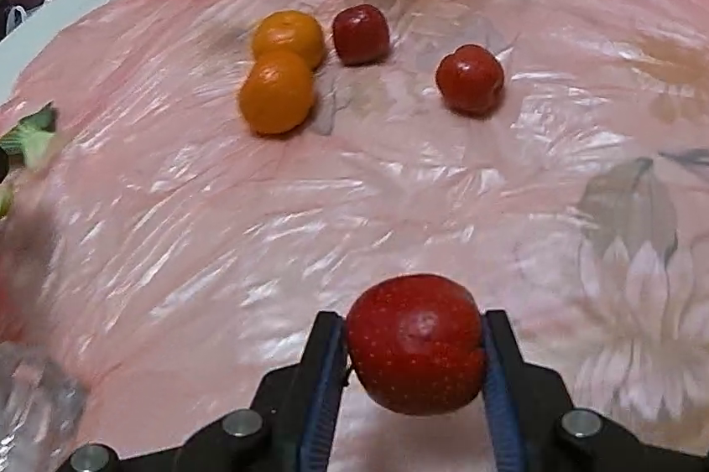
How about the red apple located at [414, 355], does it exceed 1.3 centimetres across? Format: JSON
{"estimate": true}
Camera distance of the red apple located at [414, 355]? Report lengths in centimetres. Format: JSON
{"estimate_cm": 10}
